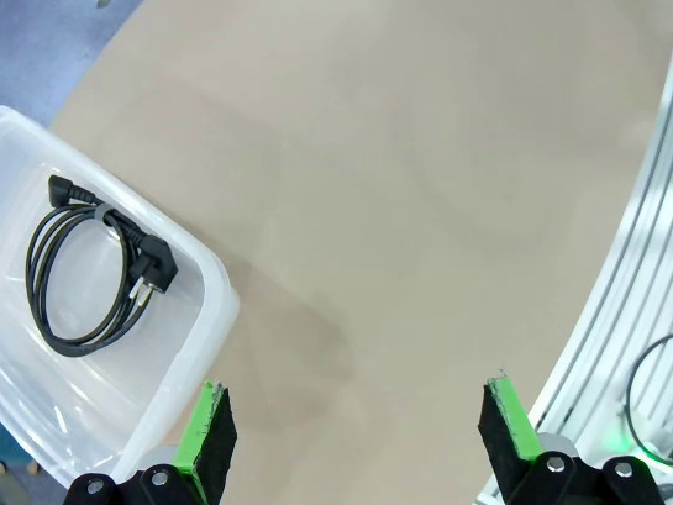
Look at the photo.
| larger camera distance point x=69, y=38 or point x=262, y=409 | Point x=69, y=38 |
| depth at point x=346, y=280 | 0.380 meters |
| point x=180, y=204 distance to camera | 0.408 meters |
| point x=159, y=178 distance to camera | 0.416 meters |
